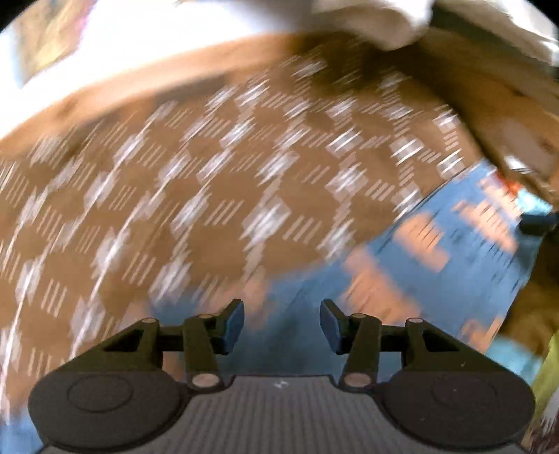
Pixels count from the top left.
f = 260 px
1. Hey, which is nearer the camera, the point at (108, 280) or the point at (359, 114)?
The point at (108, 280)
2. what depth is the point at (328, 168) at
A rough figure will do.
27 cm
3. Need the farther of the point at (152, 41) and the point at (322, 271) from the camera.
The point at (152, 41)
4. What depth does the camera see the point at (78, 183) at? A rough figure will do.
25 cm
